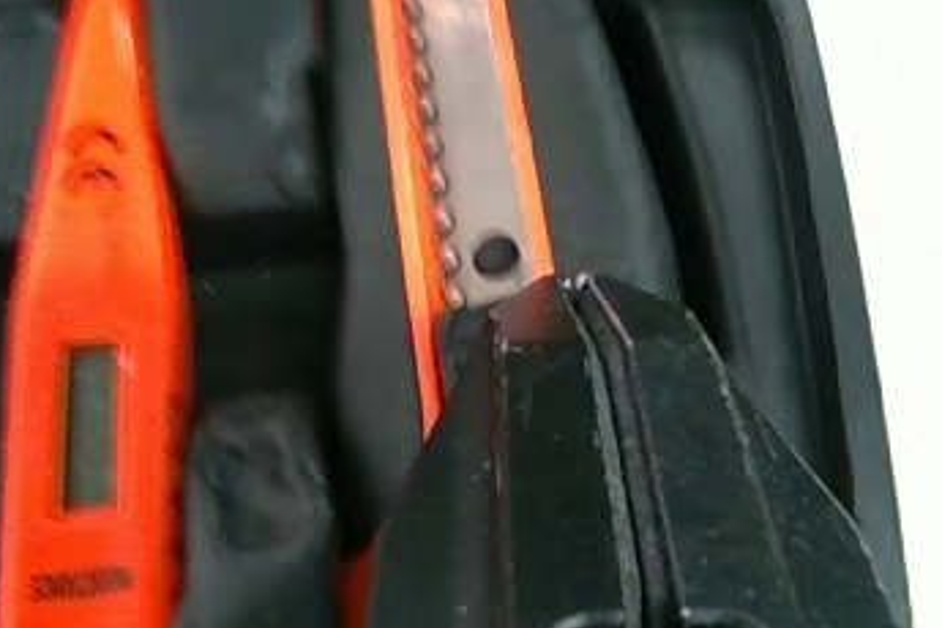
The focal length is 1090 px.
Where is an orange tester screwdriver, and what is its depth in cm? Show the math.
Pixel: (96, 386)
Edges: (5, 369), (188, 376)
Size in pixels = √((188 − 5)² + (376 − 369)²) = 183 px
True size ≈ 1.8 cm
Distance = focal length × true size / size in pixels = 1090 × 1.8 / 183 = 10.7 cm
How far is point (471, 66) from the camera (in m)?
0.122
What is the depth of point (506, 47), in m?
0.121
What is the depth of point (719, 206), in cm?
11.3
